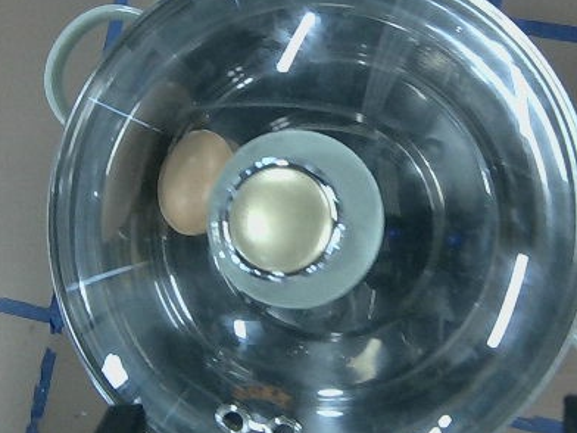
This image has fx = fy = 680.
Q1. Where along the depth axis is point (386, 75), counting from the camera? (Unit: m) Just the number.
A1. 0.363

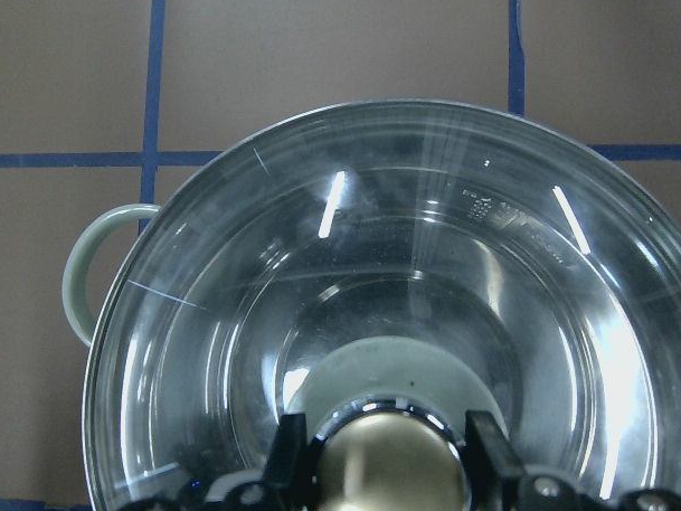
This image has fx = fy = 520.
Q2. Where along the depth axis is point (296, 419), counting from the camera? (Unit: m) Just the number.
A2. 0.151

